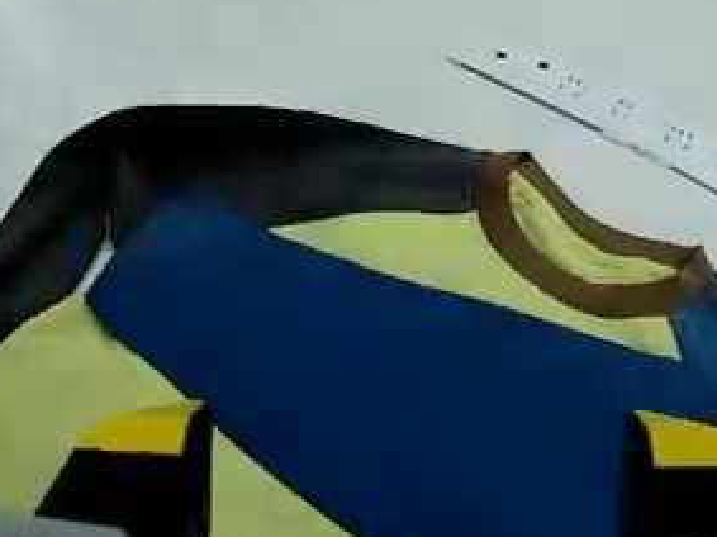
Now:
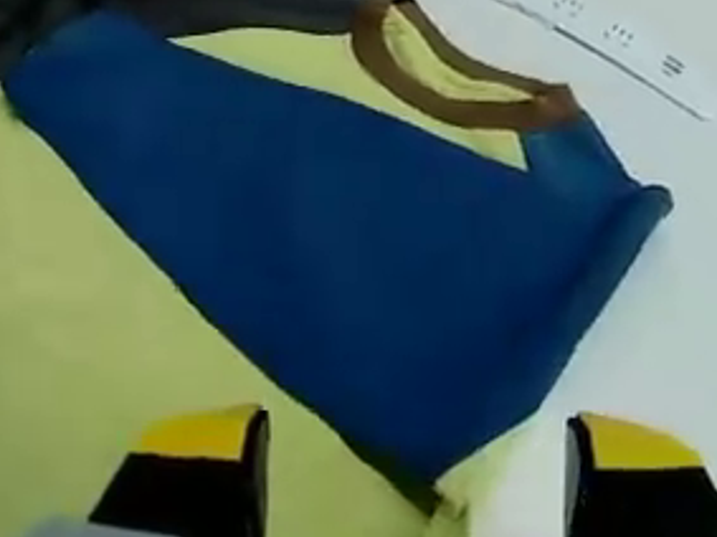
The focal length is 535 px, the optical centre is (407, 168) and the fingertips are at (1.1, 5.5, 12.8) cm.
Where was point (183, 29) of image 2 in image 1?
[281, 213]
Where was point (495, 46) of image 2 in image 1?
[618, 202]
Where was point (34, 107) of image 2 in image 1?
[132, 330]
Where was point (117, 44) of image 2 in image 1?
[215, 243]
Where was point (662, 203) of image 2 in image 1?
out of view
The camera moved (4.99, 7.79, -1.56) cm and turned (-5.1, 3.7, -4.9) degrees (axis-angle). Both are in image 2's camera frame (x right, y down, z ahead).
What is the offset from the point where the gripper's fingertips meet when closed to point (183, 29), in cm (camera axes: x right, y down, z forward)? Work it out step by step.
In image 1: (281, 213)
Lens distortion: too large to triangulate
Depth by eye ≈ 29.5 cm
Right of the camera ≈ -13.5 cm
Down from the camera ≈ -8.4 cm
Offset = (right, down, depth) - fingertips = (-13.5, -8.4, 29.5) - (1.1, 5.5, 12.8) = (-14.6, -13.9, 16.7) cm
Is that point where the fingertips would close? no
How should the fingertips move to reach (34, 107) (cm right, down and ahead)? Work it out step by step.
In image 1: (132, 330)
Lens distortion: too large to triangulate
Depth by eye ≈ 23.4 cm
Right of the camera ≈ -20.0 cm
Down from the camera ≈ -3.3 cm
Offset = (right, down, depth) - fingertips = (-20.0, -3.3, 23.4) - (1.1, 5.5, 12.8) = (-21.1, -8.8, 10.6) cm
Is that point where the fingertips would close? no
